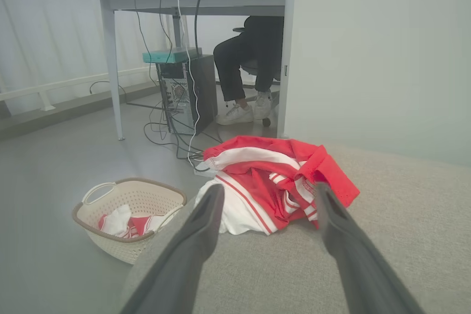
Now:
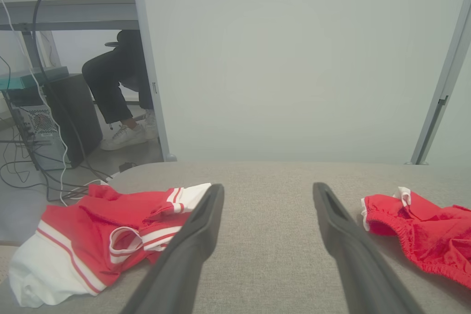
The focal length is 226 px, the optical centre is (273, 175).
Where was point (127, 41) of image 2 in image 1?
[253, 27]
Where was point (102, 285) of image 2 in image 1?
[274, 228]
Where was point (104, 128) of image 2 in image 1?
[221, 105]
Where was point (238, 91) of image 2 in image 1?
[367, 79]
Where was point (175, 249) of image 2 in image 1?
on the gripper
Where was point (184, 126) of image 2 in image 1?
[304, 109]
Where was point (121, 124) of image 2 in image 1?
[235, 103]
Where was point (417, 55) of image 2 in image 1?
out of view
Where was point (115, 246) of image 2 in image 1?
[290, 198]
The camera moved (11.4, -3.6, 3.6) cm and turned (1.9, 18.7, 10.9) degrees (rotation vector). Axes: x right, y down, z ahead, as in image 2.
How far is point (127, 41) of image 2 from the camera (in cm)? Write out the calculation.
Match in image 1: (253, 27)
Lens distortion: too large to triangulate
Estimated depth ~ 135.5 cm
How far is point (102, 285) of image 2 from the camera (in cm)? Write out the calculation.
Match in image 1: (274, 228)
Lens distortion: too large to triangulate
Estimated depth ~ 24.5 cm
